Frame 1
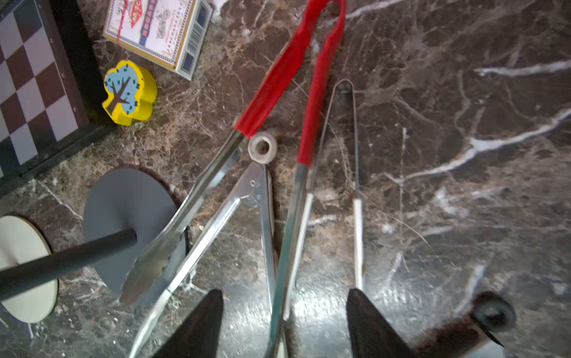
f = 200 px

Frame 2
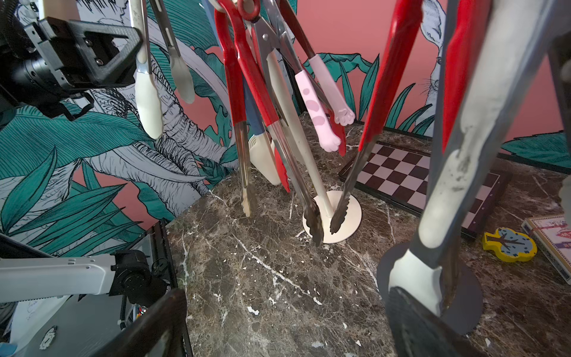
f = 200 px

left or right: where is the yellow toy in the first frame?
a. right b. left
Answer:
b
